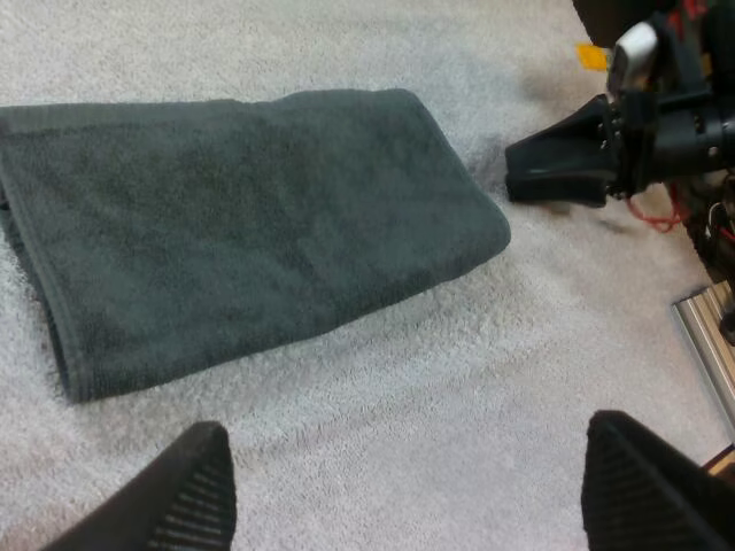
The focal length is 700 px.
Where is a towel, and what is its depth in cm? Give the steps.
Position in the image: (230, 230)
Opposite edges: (221, 100), (296, 339)
Span in pixels = √((296 − 221)² + (339 − 100)²) = 250 px
True span ≈ 14.9 cm
Distance from the camera = focal length × true span ÷ span in pixels = 700 × 14.9 ÷ 250 = 41.7 cm
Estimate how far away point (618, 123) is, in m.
0.45
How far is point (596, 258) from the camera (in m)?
0.56
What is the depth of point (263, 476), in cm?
34.3
